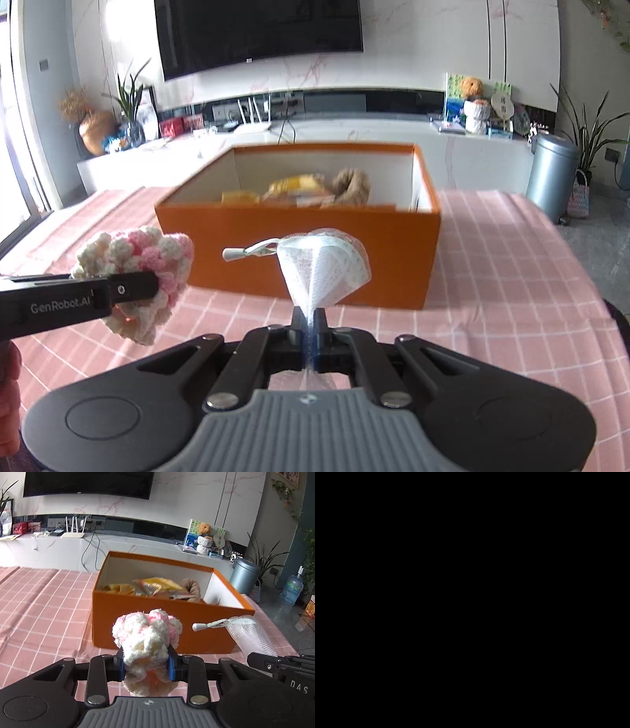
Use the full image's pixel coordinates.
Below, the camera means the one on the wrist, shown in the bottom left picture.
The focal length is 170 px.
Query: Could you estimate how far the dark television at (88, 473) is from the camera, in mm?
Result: Close to 1094 mm.
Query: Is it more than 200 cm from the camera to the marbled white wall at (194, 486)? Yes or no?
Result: No
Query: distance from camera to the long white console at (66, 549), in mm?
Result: Maybe 1280 mm.
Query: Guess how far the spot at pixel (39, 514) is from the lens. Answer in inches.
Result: Around 50.1 in.
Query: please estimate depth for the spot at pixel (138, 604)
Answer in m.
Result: I'd estimate 0.257 m.
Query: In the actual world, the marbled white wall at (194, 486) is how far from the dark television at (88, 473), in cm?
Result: Looks like 96.0 cm.
